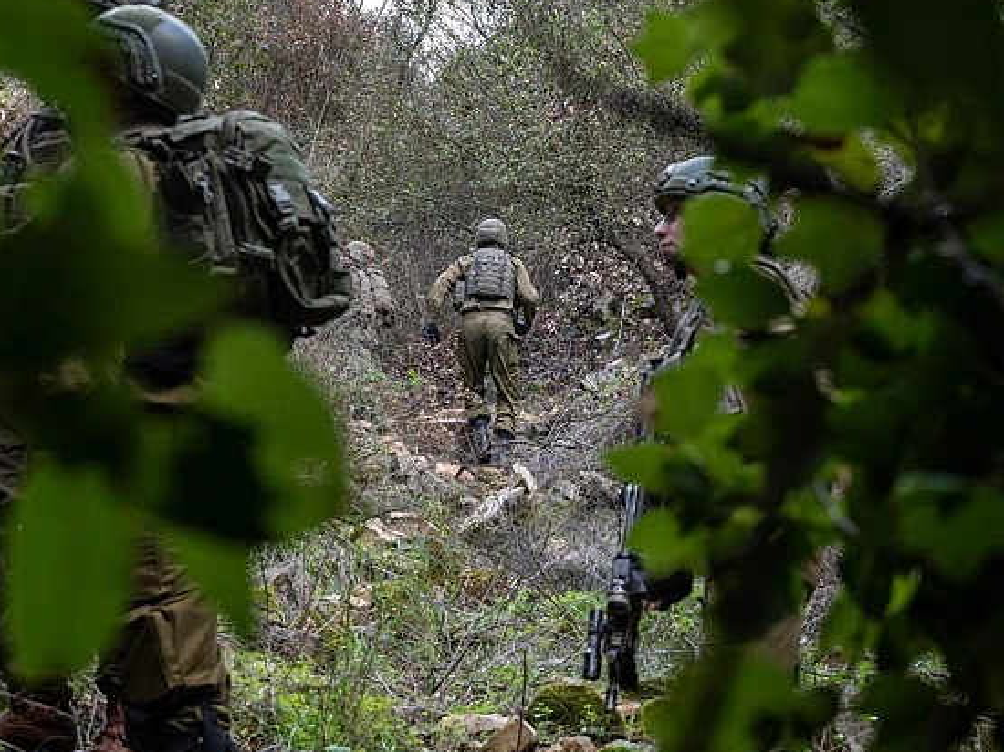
Length of the green helmet at (157, 57) (longest side)? Give it in m. Answer in a sentence.

It's 0.27 m long.

What's the range from the camera to the green helmet at (157, 57)? Give it in m. Tell me briefly.

4.72 m.

